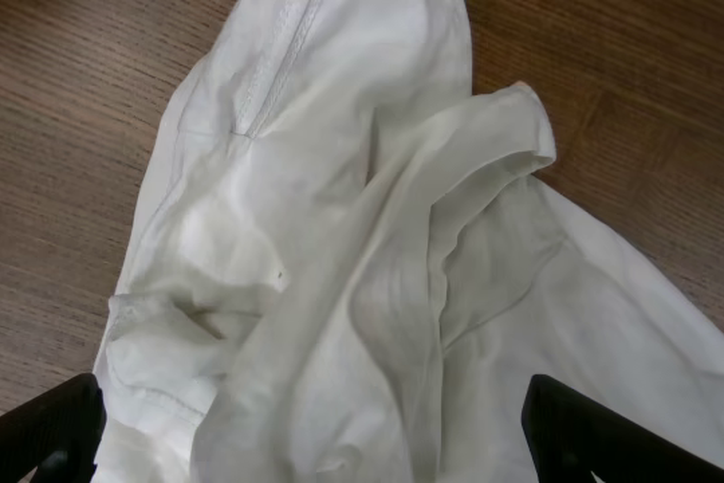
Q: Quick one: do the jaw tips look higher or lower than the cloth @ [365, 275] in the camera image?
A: lower
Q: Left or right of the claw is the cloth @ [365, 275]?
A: right
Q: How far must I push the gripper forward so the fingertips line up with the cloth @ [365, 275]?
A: 6.5 cm
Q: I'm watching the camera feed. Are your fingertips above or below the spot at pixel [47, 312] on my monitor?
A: below
